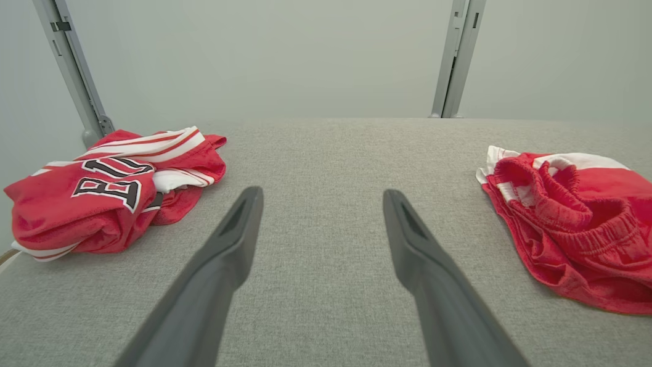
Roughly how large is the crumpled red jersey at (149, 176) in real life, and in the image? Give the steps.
Actual size ≈ 24.9 cm
Edge pixels: (14, 241), (225, 140)
Size in the image = √((225 - 14)² + (241 - 140)²) = 234 px
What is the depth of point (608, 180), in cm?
26.2
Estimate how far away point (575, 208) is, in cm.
21.6
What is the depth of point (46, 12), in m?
0.699
